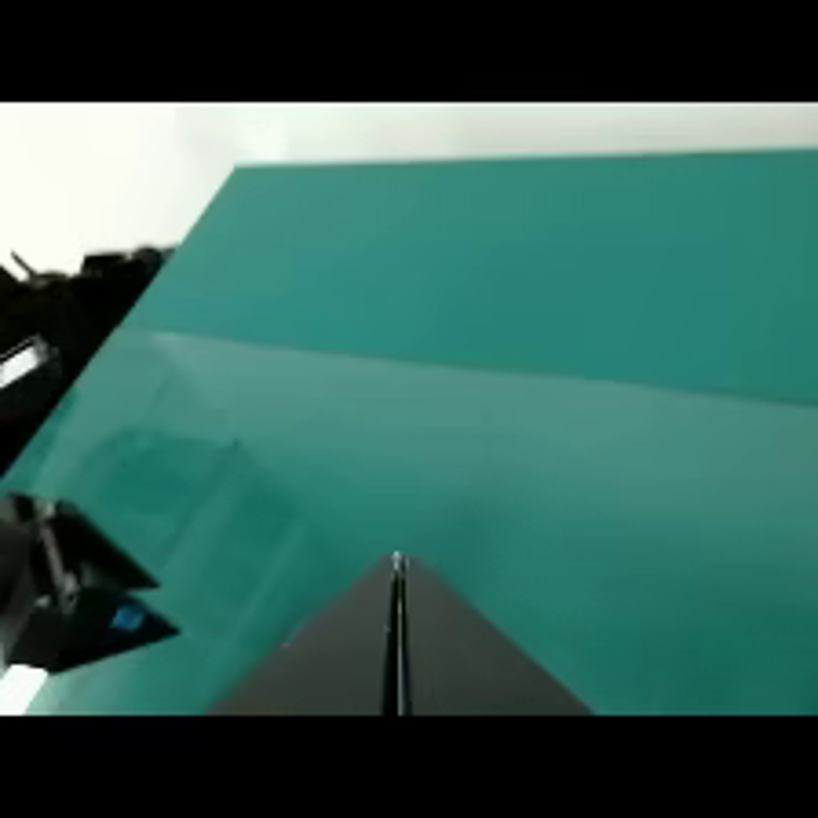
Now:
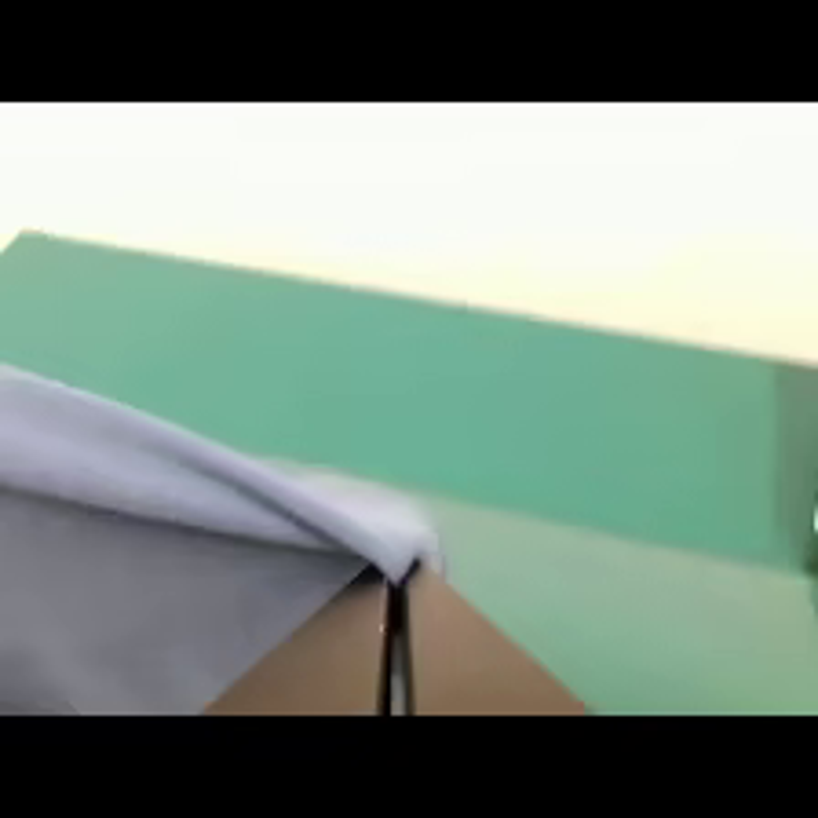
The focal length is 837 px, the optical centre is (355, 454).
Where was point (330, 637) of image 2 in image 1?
on the gripper
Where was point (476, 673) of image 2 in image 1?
on the gripper
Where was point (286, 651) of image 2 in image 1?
on the gripper
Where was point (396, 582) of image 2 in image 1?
on the gripper
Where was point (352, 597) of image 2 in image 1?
on the gripper
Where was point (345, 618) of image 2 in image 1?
on the gripper
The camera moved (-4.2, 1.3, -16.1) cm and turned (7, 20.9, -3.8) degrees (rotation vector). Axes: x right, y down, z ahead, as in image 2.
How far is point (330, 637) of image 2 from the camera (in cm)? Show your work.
In image 1: it moves with the camera, so can't triangulate
Estimated depth ≈ 12.7 cm
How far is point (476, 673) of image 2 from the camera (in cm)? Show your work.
In image 1: it moves with the camera, so can't triangulate
Estimated depth ≈ 11.3 cm
